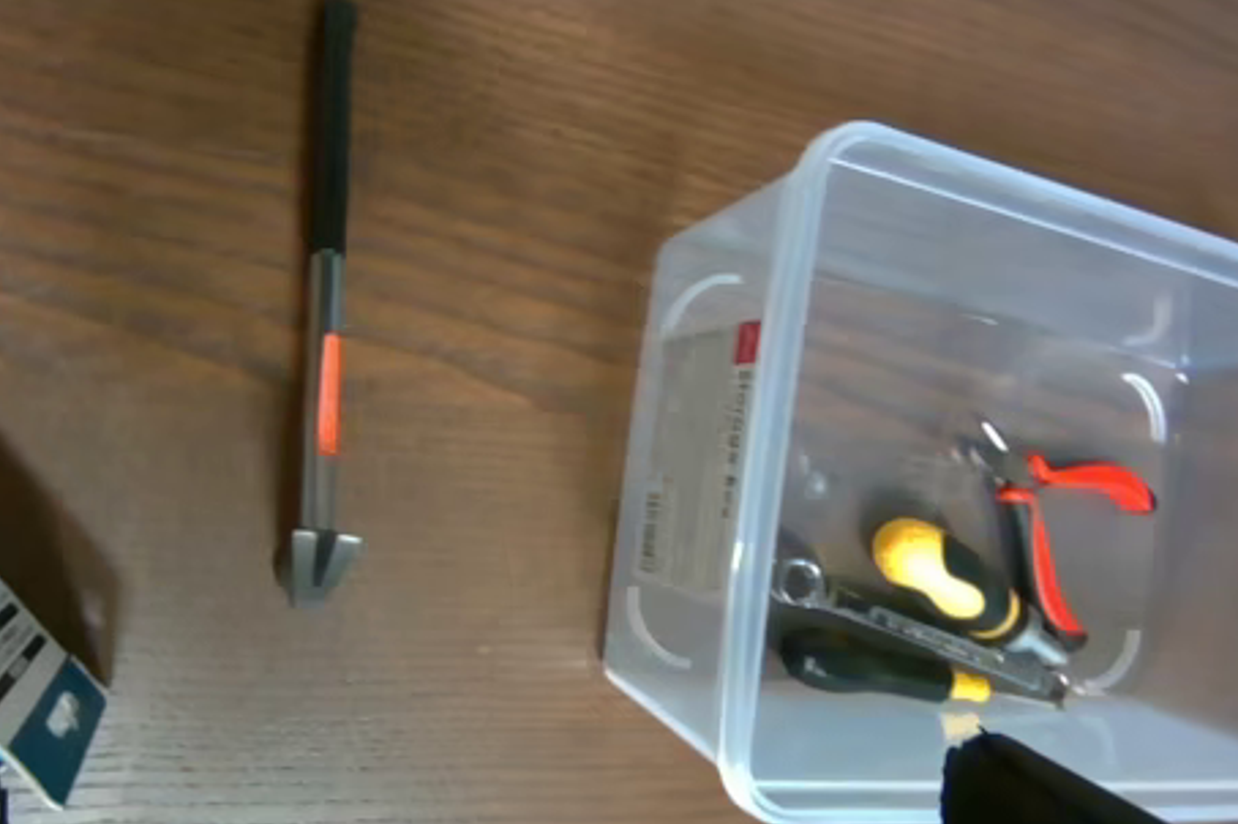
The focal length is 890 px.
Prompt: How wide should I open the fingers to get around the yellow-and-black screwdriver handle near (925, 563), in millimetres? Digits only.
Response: 27

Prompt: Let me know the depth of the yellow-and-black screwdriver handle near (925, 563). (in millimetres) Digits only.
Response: 335

